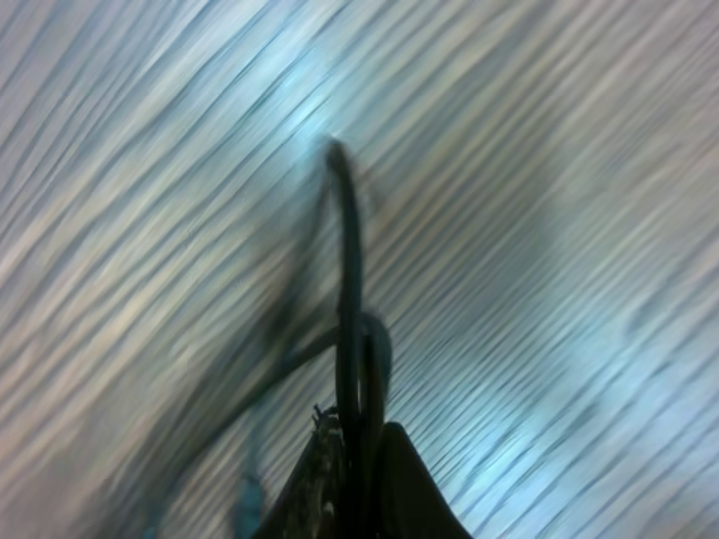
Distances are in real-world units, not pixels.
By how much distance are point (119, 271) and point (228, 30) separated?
0.268ft

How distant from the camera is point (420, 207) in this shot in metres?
0.15

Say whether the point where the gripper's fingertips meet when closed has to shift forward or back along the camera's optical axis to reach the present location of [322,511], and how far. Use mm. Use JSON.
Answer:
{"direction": "back", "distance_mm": 35}

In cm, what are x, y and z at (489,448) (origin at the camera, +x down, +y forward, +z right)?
(6.3, 17.1, 4.6)

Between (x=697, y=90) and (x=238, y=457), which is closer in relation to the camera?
(x=697, y=90)

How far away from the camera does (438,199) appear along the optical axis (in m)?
0.15

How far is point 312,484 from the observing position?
0.218ft

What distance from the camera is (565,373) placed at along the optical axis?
0.16 m

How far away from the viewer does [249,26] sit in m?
0.14

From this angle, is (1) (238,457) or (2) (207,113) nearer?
(2) (207,113)

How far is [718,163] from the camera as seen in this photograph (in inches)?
5.80

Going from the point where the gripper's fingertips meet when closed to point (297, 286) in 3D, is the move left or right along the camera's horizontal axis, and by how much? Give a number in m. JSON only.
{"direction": "left", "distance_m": 0.023}

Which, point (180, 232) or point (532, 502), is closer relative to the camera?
point (180, 232)

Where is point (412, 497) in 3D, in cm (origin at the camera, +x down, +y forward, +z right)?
(3.0, 6.3, 0.7)

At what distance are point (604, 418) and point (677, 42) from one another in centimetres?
12.3

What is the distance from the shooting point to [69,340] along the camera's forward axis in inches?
6.42

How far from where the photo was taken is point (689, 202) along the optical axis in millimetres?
150

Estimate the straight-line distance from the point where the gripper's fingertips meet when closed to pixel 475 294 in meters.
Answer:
0.08

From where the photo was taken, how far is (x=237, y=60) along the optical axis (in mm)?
143

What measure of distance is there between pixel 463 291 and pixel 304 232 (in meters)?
0.05

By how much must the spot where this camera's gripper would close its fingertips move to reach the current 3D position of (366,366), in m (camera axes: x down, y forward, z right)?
(-0.002, 0.069, 0.000)

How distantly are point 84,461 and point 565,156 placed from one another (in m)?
0.19

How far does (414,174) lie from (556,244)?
0.168ft

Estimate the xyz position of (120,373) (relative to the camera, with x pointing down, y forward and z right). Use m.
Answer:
(0.035, 0.165, -0.080)

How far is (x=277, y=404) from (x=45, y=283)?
85mm
